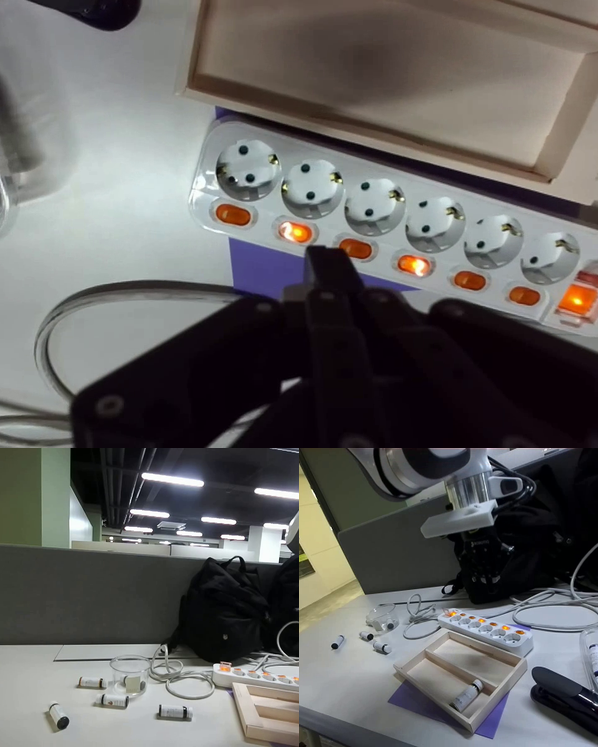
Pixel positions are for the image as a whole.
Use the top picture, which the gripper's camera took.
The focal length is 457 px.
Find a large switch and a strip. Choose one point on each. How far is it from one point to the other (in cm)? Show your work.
Large switch: pixel (578, 300), depth ≈ 31.9 cm
Strip: pixel (281, 211), depth ≈ 29.5 cm
Difference in the image plane ≈ 21.7 cm
Depth difference = 31.9 - 29.5 = 2.4 cm
Distance = sqrt(difference in the image plane^2 + depth difference^2) = sqrt(21.7^2 + 2.4^2) = 21.8 cm
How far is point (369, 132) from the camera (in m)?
0.30
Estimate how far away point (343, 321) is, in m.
0.11
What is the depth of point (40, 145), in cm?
31.0
